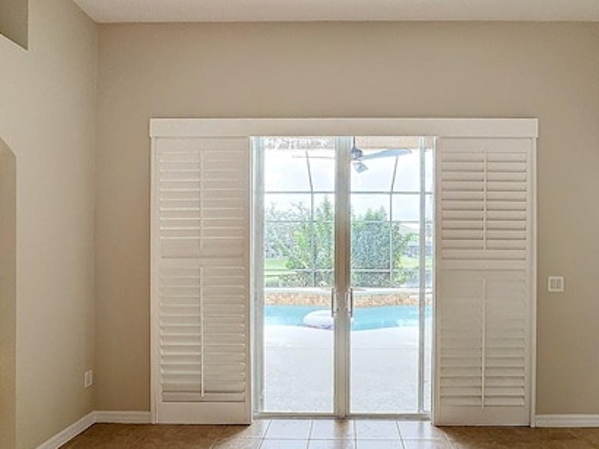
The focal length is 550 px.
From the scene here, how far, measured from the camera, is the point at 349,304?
14.0 feet

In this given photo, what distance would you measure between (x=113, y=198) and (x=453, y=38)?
289 centimetres

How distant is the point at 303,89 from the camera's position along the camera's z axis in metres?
4.24

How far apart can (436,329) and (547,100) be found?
6.36ft

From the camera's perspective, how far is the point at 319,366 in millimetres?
4363

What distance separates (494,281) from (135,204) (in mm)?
2824

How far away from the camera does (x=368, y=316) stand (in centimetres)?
429

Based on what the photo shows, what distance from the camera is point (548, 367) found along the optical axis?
4.00 metres

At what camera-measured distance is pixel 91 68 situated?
171 inches

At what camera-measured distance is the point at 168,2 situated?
4.00m

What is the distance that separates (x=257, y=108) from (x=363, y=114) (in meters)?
0.81

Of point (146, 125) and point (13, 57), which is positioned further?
point (146, 125)

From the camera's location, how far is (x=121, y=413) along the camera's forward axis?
14.1 ft

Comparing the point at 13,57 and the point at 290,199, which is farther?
the point at 290,199

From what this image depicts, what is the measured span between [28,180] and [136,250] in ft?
3.40

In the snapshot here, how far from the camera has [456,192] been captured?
13.3 feet

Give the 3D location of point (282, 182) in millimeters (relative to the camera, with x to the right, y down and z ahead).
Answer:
(-126, -333, 4405)

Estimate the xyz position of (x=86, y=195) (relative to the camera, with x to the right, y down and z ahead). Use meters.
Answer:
(-1.58, -0.21, 4.26)

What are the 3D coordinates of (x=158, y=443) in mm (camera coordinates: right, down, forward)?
(-971, 1523, 3806)

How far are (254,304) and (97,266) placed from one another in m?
1.25

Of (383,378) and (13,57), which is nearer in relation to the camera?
(13,57)
